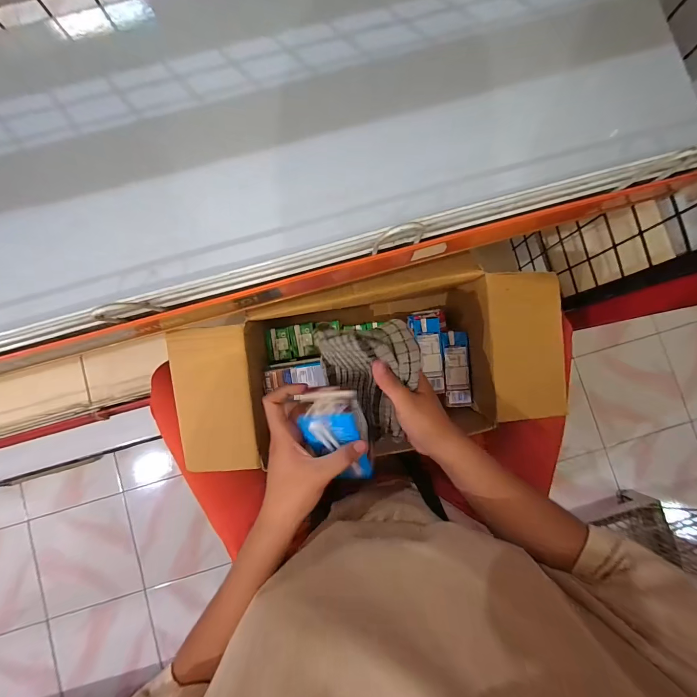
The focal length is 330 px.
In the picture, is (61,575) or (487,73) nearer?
(487,73)

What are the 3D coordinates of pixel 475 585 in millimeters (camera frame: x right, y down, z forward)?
(92, 171, 239)

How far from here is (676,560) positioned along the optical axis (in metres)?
0.873

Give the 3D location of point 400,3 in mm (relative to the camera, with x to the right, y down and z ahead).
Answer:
(50, -334, 320)

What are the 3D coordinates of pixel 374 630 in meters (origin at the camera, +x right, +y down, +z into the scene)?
(0.018, 0.189, 0.222)

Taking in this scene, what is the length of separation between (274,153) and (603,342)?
1242 mm

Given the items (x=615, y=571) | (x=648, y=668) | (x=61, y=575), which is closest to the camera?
(x=648, y=668)

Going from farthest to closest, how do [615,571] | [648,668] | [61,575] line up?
[61,575] > [615,571] > [648,668]

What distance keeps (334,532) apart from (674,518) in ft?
3.688

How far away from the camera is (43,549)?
1012 millimetres

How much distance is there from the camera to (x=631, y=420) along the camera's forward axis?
1.041 m

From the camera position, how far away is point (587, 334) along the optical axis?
3.466ft

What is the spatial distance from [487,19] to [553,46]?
68mm

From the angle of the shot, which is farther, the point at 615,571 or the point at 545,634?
the point at 615,571

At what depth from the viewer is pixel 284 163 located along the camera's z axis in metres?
0.300

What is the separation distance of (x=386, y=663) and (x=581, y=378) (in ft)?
3.759

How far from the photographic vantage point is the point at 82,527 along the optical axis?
1031 mm

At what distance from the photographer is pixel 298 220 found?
30.6cm

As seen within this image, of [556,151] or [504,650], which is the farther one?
[556,151]

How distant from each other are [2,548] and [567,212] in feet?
5.259

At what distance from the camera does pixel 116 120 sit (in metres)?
0.311

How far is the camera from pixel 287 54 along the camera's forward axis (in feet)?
1.036

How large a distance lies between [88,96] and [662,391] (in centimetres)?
151.9
